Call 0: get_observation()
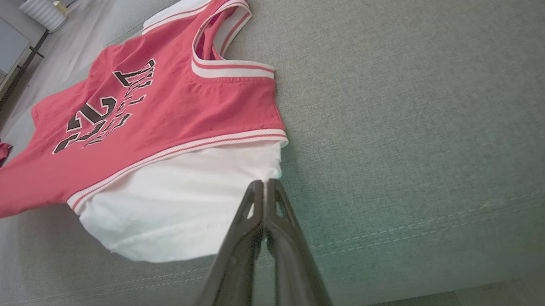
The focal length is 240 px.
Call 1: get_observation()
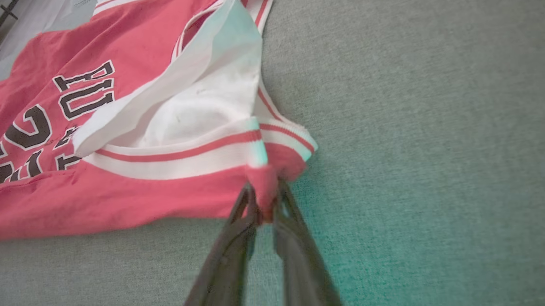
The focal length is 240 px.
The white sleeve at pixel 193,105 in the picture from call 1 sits 12.6 centimetres from the camera.
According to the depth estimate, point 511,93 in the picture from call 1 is 11.9 centimetres from the camera.
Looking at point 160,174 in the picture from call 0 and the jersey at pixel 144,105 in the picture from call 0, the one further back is the jersey at pixel 144,105 in the picture from call 0.
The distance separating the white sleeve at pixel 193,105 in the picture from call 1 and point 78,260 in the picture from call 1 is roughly 14.7 centimetres.
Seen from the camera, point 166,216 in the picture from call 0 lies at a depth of 14.8 centimetres.
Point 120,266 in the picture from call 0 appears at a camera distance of 22.2 centimetres.
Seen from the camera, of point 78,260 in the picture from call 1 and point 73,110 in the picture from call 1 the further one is point 73,110 in the picture from call 1.
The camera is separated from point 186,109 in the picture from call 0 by 22.2 centimetres.
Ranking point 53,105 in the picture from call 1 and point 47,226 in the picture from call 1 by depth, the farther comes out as point 53,105 in the picture from call 1.
